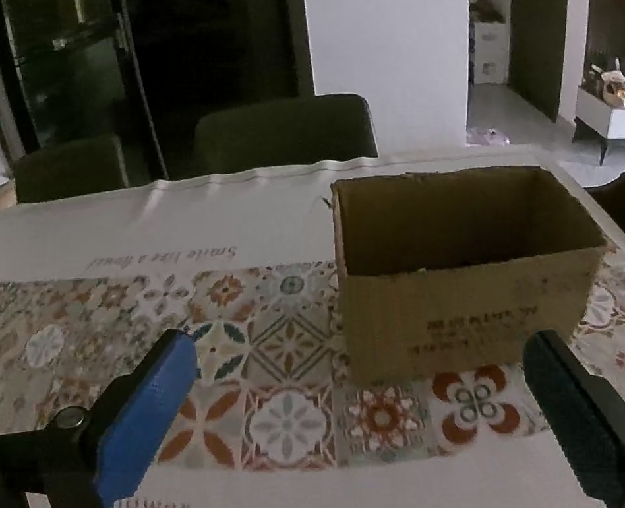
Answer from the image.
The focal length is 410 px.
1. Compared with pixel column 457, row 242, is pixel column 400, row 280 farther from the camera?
no
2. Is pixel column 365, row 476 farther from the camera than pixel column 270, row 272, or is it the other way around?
pixel column 270, row 272
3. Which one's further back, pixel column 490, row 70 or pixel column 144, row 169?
pixel column 490, row 70
